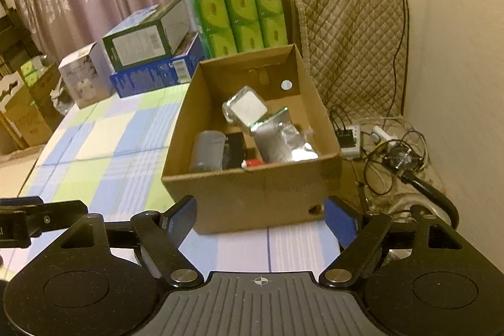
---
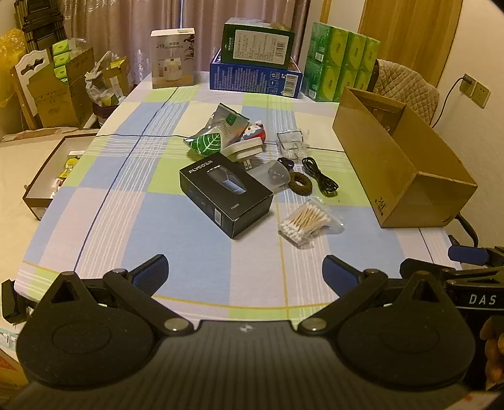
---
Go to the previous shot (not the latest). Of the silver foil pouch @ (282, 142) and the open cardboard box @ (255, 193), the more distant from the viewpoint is the silver foil pouch.
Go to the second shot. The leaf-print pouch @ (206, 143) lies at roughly 0.435m from the camera.
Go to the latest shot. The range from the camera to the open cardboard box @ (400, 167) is 0.319m.
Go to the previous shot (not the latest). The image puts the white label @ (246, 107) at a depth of 0.526m.
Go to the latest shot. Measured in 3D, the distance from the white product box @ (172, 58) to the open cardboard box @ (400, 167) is 0.664m.
